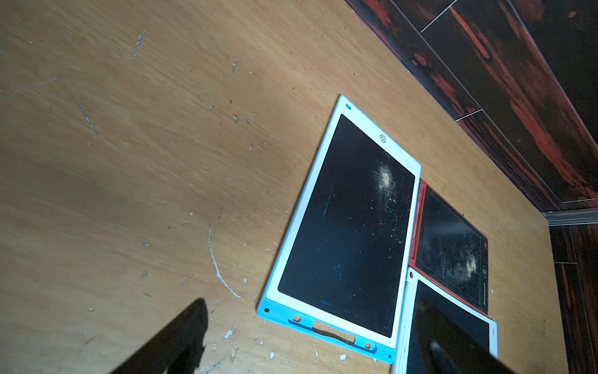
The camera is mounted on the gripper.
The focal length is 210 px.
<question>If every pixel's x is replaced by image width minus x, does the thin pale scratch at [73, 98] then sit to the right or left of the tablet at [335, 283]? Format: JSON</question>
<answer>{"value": "right"}</answer>
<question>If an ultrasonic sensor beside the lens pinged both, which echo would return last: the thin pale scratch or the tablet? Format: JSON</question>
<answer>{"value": "the tablet"}</answer>
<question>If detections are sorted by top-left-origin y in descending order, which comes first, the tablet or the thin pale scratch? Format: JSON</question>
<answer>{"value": "the tablet"}</answer>
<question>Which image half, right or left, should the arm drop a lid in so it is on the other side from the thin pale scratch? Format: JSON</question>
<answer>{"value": "right"}</answer>
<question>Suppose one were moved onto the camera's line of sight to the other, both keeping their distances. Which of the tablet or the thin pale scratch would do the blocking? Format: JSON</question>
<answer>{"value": "the thin pale scratch"}</answer>
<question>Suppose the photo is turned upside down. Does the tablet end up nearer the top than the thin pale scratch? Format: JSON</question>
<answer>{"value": "yes"}</answer>
